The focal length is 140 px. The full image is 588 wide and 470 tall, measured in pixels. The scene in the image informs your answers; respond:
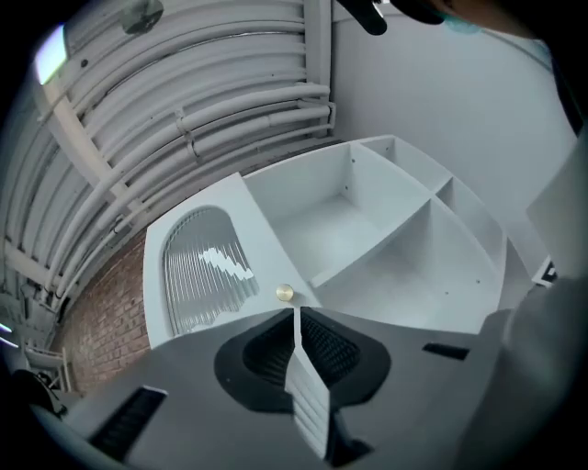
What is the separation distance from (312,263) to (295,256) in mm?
63

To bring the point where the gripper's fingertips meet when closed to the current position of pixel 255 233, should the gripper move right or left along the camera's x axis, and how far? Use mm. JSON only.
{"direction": "left", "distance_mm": 74}

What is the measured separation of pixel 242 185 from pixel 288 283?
240 mm

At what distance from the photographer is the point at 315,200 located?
553mm

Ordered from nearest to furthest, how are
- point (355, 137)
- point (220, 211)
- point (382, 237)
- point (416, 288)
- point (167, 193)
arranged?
point (382, 237) → point (220, 211) → point (416, 288) → point (167, 193) → point (355, 137)

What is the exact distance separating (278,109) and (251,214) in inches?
49.12

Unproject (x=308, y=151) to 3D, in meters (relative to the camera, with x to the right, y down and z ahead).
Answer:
(0.106, -0.665, 0.995)

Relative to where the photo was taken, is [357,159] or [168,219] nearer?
[168,219]

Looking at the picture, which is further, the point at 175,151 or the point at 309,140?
the point at 309,140

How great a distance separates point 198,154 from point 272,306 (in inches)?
34.95

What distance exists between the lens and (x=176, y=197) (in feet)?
2.60

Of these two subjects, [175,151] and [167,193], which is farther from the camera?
[167,193]

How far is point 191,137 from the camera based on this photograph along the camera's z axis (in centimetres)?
59.2

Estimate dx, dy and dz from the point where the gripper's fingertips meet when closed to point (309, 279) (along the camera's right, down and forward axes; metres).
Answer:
(0.036, 0.084, 0.306)

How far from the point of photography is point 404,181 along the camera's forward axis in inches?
12.23

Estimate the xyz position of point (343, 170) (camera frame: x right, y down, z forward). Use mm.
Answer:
(187, -251, 492)

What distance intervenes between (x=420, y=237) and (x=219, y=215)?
0.54 metres

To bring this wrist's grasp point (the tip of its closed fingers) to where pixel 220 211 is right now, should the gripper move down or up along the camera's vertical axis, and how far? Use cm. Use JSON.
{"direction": "up", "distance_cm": 10.2}

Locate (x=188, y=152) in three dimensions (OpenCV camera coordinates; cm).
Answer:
(-58.8, -45.8, 59.4)

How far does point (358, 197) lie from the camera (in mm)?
511

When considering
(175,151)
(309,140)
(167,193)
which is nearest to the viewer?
(175,151)

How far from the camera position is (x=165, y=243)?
0.803 ft

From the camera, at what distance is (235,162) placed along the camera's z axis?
919mm

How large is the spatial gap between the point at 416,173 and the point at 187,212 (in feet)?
2.71

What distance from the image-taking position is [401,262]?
0.42 metres

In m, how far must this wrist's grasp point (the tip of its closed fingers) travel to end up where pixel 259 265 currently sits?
0.11

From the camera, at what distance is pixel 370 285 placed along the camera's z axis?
1.291 feet
